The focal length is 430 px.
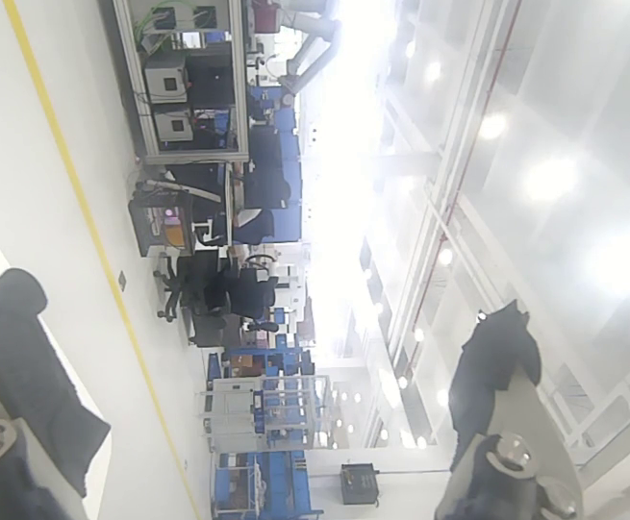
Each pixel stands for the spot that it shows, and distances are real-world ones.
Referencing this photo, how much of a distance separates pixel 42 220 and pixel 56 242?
12.9 centimetres

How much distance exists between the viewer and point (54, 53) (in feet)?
6.250

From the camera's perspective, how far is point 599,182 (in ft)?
13.182

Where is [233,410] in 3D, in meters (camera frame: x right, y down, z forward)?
(-1.079, 1.965, 5.217)

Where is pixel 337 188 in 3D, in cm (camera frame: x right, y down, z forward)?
(23.8, -90.1, 594.0)

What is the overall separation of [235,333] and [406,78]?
4416 mm

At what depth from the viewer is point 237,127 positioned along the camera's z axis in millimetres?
3016

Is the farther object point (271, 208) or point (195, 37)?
point (271, 208)

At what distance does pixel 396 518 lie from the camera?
18.543 feet

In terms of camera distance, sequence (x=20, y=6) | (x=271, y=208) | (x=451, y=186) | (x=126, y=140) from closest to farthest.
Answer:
(x=20, y=6) → (x=126, y=140) → (x=271, y=208) → (x=451, y=186)

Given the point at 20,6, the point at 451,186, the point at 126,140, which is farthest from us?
the point at 451,186

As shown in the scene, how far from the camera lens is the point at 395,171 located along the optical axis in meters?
6.139

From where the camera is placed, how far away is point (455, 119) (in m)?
5.501

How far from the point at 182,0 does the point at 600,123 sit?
11.230ft

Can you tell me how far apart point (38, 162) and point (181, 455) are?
3.160 m

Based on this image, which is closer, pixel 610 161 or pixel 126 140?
pixel 126 140

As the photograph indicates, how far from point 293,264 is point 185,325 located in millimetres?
1599

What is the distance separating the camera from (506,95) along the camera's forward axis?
5081 mm

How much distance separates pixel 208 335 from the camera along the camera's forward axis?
424.3 centimetres

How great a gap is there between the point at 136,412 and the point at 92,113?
6.201 ft

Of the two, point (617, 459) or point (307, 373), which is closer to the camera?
point (617, 459)

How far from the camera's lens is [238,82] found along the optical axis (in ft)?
9.321

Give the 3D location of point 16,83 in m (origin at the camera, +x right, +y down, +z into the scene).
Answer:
(-1.175, -0.679, 1.627)
